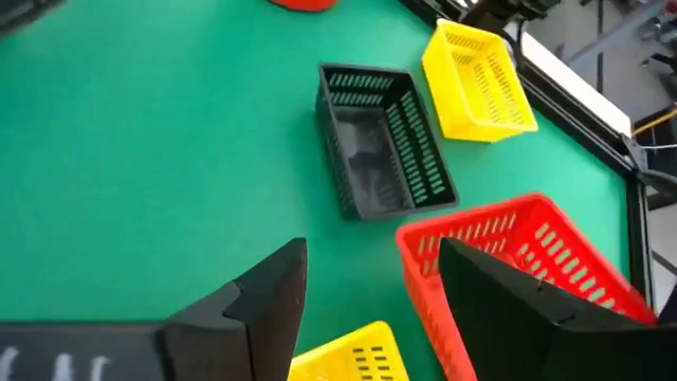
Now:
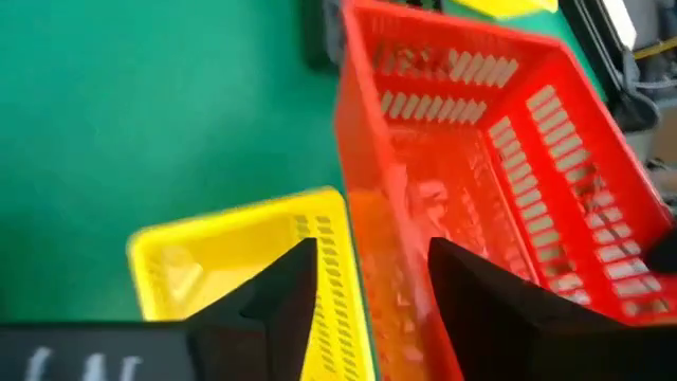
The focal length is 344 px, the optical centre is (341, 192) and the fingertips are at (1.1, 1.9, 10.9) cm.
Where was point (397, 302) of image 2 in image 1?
out of view
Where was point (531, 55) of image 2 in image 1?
[523, 207]
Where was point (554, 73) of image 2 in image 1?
[544, 215]
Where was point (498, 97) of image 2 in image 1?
[511, 233]
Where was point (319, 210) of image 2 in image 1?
[374, 340]
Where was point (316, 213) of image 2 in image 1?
[371, 344]
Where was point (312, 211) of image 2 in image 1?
[368, 342]
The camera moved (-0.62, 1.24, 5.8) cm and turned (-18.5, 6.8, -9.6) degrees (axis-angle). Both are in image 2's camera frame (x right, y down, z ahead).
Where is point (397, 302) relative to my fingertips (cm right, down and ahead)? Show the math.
Match in image 1: out of view, so can't triangulate
Depth ≈ 10.8 cm
Right of the camera = (x - centre x) × depth / focal length = (397 - 341) × 10.8 / 344 = 1.8 cm
Down from the camera = (y - centre y) × depth / focal length = (302 - 192) × 10.8 / 344 = 3.5 cm
Offset = (right, down, depth) - fingertips = (1.8, 3.5, 10.8) - (1.1, 1.9, 10.9) = (0.7, 1.6, -0.1) cm
Would the fingertips close on that exact spot? maybe
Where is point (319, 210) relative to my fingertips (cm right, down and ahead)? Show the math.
Match in image 1: (374, 340)
Lens distortion: small, but the parallax is too slight for a reliable depth
Depth ≈ 20.8 cm
Right of the camera = (x - centre x) × depth / focal length = (319 - 341) × 20.8 / 344 = -1.3 cm
Down from the camera = (y - centre y) × depth / focal length = (210 - 192) × 20.8 / 344 = 1.1 cm
Offset = (right, down, depth) - fingertips = (-1.3, 1.1, 20.8) - (1.1, 1.9, 10.9) = (-2.4, -0.8, 9.9) cm
Would the fingertips close on that exact spot? no
